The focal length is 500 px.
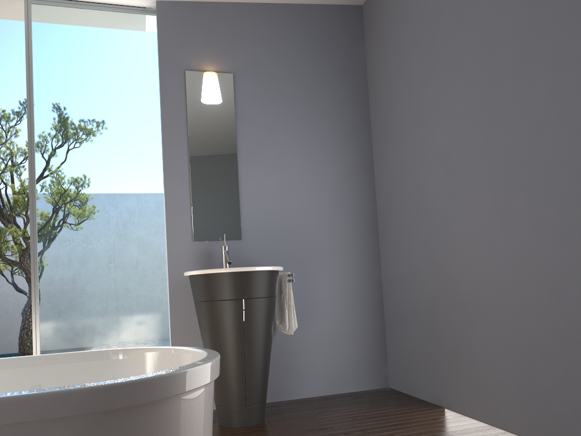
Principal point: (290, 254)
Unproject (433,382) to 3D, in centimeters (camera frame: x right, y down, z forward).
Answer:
(96, 86, 337)

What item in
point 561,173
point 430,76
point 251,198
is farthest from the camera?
point 251,198

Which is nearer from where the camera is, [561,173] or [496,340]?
[561,173]

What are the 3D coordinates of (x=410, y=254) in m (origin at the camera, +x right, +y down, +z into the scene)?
(0.86, 0.00, 3.60)

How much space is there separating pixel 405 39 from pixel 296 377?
257cm

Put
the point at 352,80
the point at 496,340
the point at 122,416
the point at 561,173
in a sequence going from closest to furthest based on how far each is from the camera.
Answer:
the point at 122,416 < the point at 561,173 < the point at 496,340 < the point at 352,80

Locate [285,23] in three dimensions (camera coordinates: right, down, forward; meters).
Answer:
(-0.04, -1.83, 3.98)

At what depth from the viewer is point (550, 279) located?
2.38 meters

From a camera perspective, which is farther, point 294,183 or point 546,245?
point 294,183

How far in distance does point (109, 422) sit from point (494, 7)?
2.72 m

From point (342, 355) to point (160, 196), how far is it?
1.84 metres

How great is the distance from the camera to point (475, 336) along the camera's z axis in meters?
2.93

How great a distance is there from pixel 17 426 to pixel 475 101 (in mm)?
2702

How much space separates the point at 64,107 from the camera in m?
3.57

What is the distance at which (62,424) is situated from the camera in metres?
1.15

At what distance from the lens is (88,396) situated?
45.4 inches

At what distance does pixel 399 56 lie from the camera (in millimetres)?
3644

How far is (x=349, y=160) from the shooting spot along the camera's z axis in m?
4.04

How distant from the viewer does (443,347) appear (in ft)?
10.7

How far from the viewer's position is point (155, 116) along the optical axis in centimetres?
374

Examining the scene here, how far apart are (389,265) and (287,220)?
87 centimetres

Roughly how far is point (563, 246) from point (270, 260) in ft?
6.73

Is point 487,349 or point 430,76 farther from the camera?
point 430,76
